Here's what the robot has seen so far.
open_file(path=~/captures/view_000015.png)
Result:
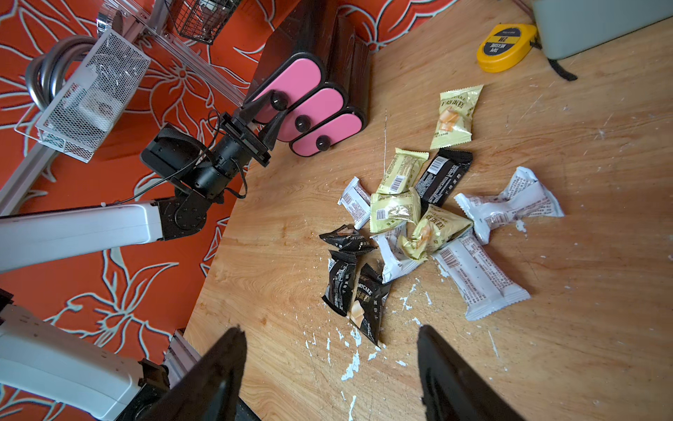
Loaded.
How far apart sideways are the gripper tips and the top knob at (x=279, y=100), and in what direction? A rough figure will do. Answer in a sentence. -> The horizontal offset in the image from the tool tip to the top knob at (x=279, y=100) is 0.09 m left.
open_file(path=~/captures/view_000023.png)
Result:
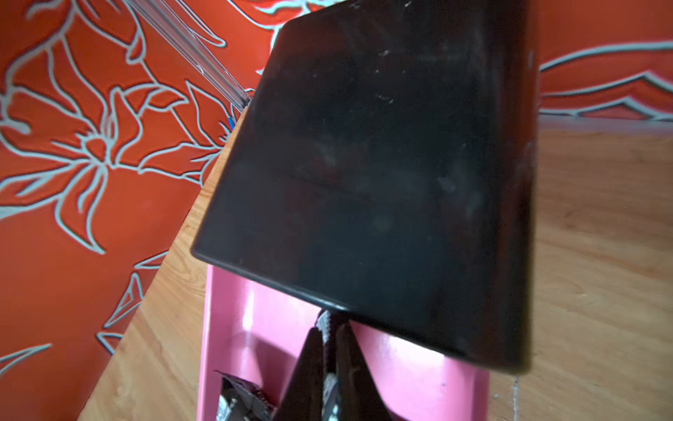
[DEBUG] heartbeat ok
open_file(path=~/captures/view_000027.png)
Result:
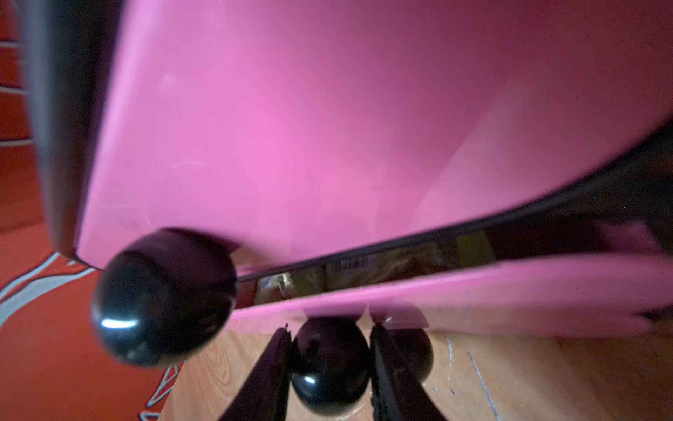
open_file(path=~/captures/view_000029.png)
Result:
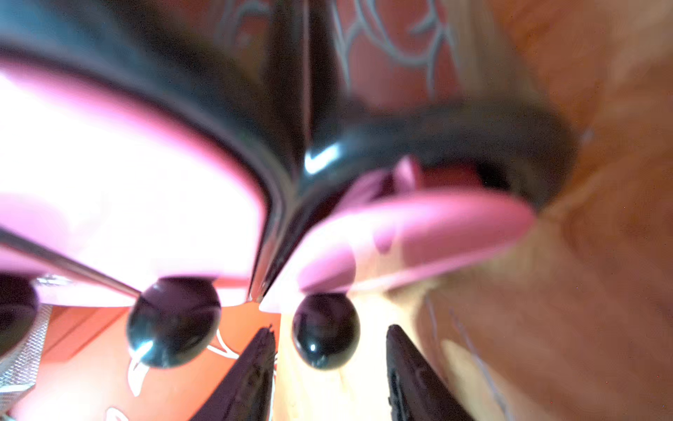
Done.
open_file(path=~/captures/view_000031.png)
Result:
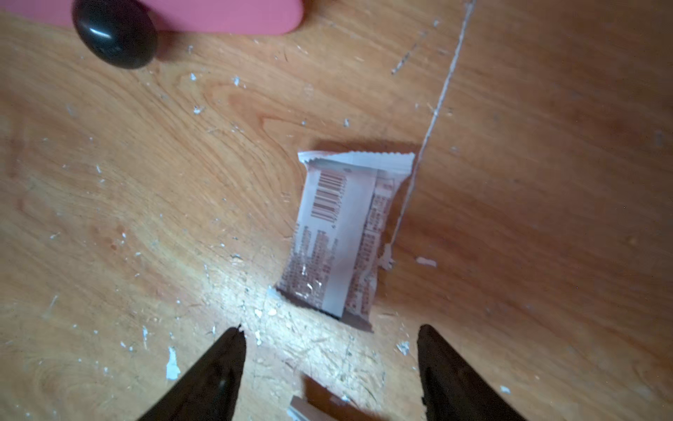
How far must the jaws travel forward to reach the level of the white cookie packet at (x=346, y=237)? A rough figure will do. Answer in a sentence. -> The forward distance from the fingertips along the gripper's axis to the white cookie packet at (x=346, y=237) is 0.04 m.
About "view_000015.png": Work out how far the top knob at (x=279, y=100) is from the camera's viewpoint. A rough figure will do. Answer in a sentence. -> The distance between the lens and the top knob at (x=279, y=100) is 0.41 m.
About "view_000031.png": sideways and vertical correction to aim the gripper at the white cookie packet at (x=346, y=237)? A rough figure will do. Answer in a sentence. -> Aiming the tool tip at the white cookie packet at (x=346, y=237) without moving forward requires 0.01 m right and 0.02 m up.
